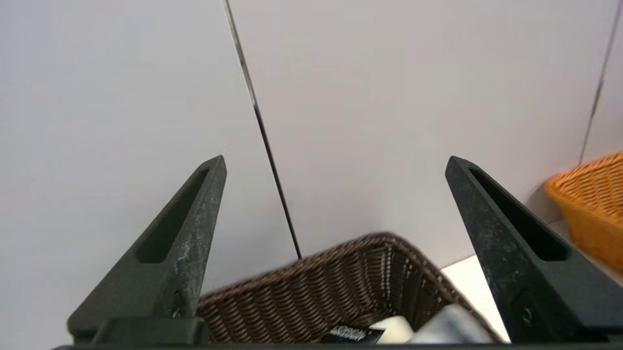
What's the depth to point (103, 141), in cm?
24.9
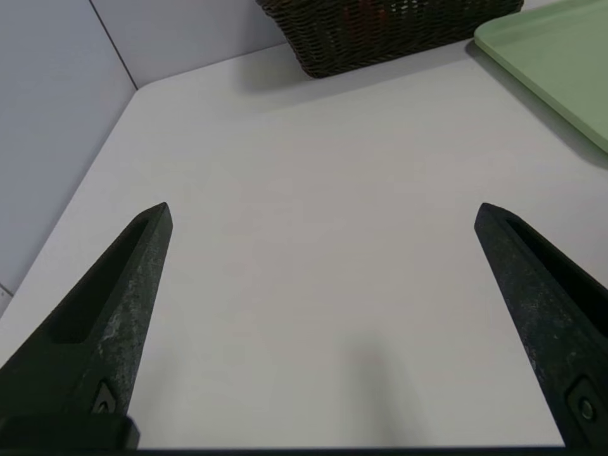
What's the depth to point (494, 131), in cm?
30.9
